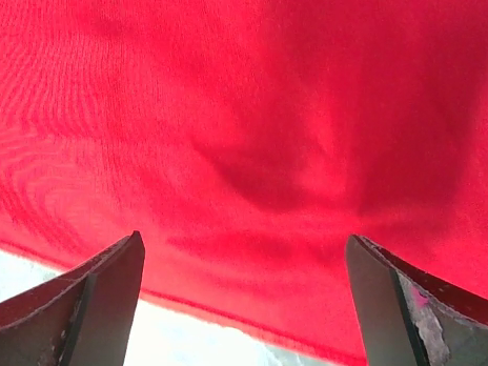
* **sideways move to the red cloth at [249, 100]:** 0.2 cm to the right
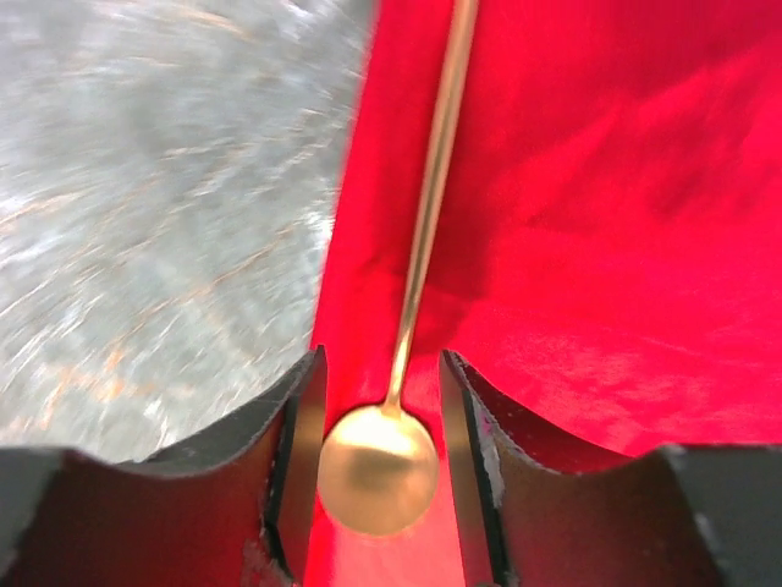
* **sideways move to the red cloth at [606, 272]:** 7.7 cm to the right
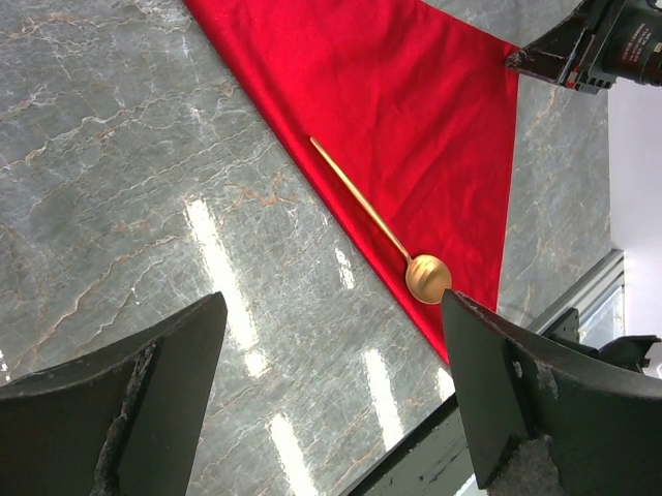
* **sideways move to the red cloth at [405, 92]:** 6.7 cm to the right
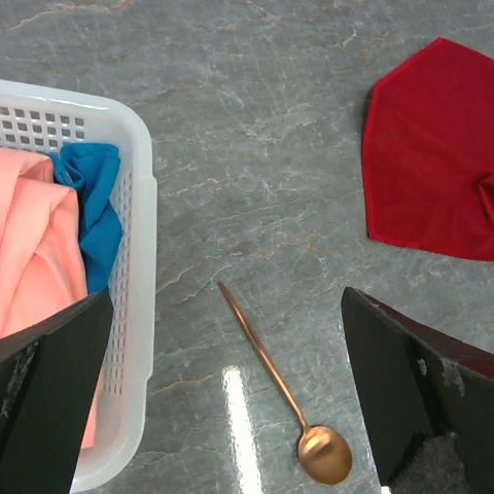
* **sideways move to the spoon at [323, 452]:** 8.7 cm to the right
